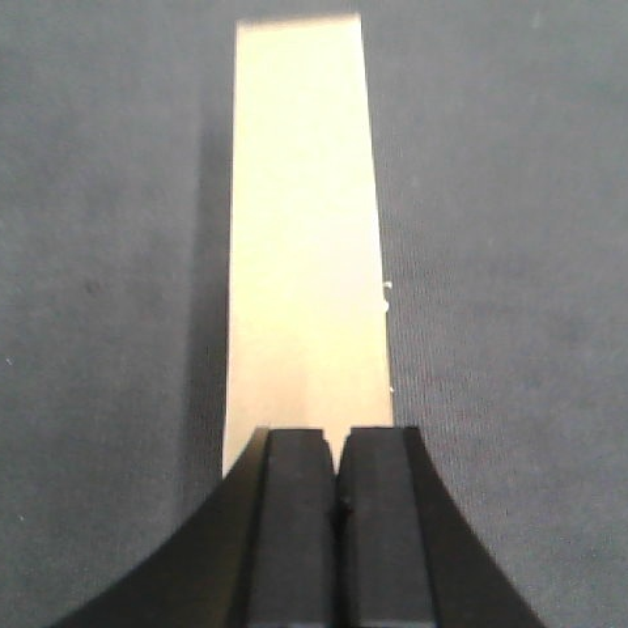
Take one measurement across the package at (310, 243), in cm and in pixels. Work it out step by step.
Actual span: about 5.4 cm
Endpoints: (230, 243), (380, 243)
Span in the image = 380 - 230 = 150 px
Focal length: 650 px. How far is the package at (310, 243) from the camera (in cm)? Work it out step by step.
Distance from the camera = focal length * actual span / span in the image = 650 * 5.4 / 150 = 23.4 cm
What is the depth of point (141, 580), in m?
0.075
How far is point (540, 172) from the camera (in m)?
0.436
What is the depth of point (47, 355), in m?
0.374
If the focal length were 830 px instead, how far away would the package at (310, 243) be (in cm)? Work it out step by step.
Distance from the camera = focal length * actual span / span in the image = 830 * 5.4 / 150 = 29.9 cm
